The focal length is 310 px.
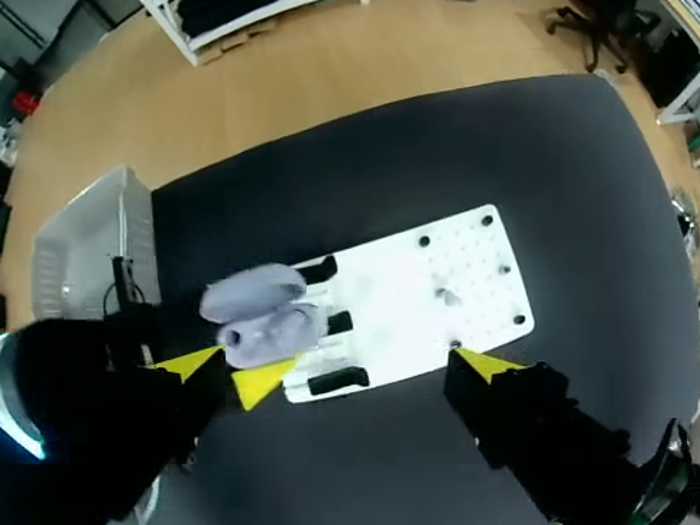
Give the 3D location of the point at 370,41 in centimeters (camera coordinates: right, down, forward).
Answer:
(11.3, -114.9, 129.1)

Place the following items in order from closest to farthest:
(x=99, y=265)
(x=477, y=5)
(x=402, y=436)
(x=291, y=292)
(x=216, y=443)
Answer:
(x=291, y=292), (x=402, y=436), (x=216, y=443), (x=99, y=265), (x=477, y=5)

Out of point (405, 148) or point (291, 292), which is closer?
point (291, 292)

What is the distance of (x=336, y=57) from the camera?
1.301 meters

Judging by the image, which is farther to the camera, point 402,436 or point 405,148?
point 405,148

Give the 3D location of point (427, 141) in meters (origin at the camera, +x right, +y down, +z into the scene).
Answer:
(0.101, -0.156, 0.366)

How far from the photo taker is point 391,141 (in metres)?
0.373

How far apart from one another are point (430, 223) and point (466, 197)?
2.33 inches

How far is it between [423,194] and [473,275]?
0.114m

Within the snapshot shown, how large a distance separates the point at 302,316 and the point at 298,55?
1659 mm

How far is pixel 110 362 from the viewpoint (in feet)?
0.440

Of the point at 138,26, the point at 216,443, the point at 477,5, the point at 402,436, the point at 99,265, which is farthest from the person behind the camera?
the point at 138,26

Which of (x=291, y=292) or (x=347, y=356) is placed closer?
(x=291, y=292)

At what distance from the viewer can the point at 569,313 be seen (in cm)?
30.5

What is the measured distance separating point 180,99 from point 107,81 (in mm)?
1192

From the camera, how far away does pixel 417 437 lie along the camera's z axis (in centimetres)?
30.9

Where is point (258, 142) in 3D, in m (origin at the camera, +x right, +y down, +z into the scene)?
(-0.418, -0.542, 1.274)

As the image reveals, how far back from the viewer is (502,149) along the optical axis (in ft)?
1.148

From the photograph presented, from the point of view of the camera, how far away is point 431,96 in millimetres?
377

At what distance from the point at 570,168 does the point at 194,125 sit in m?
1.632

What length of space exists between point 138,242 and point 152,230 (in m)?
0.053

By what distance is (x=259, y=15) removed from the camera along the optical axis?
1274 millimetres

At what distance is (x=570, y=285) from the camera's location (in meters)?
0.310
